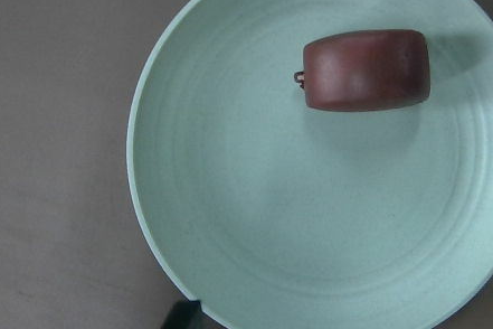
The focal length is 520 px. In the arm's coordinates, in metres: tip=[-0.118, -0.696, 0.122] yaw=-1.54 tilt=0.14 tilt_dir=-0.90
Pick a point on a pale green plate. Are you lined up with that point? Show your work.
Pale green plate: pixel (325, 232)
Going straight down, the gripper lands at: (317, 230)
Gap right in the picture ≈ 0.005 m
Gap up in the picture ≈ -0.001 m
Picture right, in the arm's axes = (cos(yaw), sin(yaw)) = (cos(-1.54), sin(-1.54)) = (0.031, -1.000)
Picture up, in the arm's axes = (-sin(yaw), cos(yaw)) = (1.000, 0.031)
Move = gap right * picture right + gap up * picture up = 0.005 * (0.031, -1.000) + (-0.001) * (1.000, 0.031) = (-0.001, -0.005) m
New position = tip + move = (-0.118, -0.696) + (-0.001, -0.005) = (-0.119, -0.701) m
Distance to move = sqrt((-0.001)^2 + (-0.005)^2) = 0.005 m
Lined up (within 0.02 m)? 0.005 < 0.02, so yes
